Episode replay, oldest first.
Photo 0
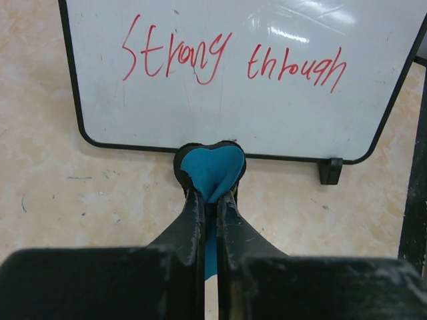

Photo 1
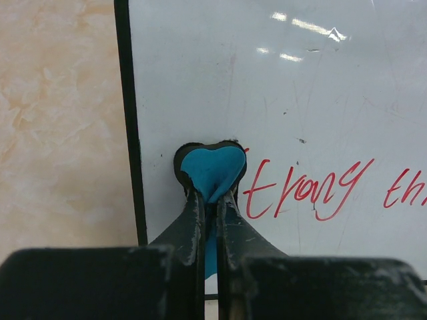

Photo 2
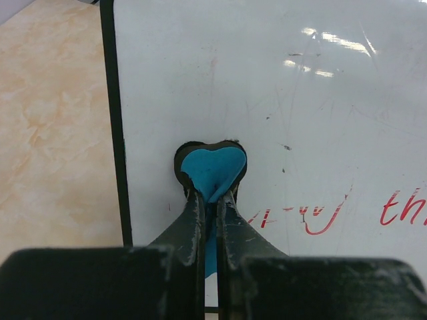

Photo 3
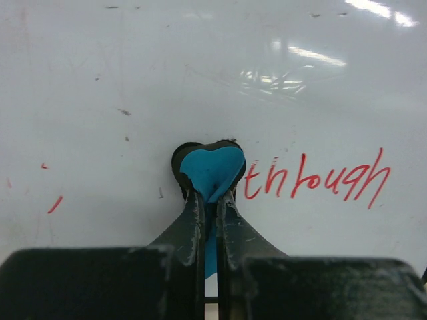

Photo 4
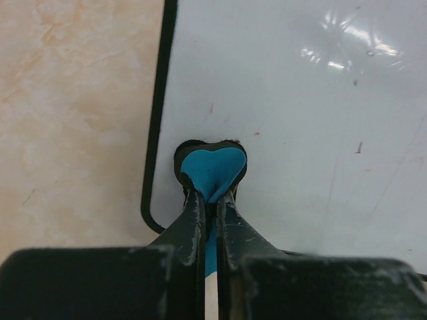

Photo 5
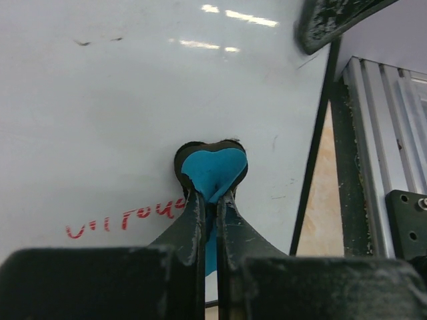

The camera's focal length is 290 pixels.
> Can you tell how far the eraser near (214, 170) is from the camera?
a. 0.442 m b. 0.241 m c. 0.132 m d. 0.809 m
c
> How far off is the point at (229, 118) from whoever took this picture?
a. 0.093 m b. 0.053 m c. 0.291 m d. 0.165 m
d
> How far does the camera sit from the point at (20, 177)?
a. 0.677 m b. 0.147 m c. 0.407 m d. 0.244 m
b
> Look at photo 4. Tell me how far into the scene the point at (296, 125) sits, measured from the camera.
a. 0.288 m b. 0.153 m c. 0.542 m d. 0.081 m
b
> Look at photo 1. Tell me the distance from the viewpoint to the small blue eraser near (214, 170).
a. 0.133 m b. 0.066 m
a
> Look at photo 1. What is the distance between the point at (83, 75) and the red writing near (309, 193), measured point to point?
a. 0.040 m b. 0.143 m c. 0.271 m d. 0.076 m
c
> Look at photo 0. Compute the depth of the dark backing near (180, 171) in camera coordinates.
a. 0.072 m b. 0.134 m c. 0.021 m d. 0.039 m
b
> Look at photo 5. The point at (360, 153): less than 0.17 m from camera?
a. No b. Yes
a
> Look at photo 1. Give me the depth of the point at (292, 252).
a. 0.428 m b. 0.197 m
b
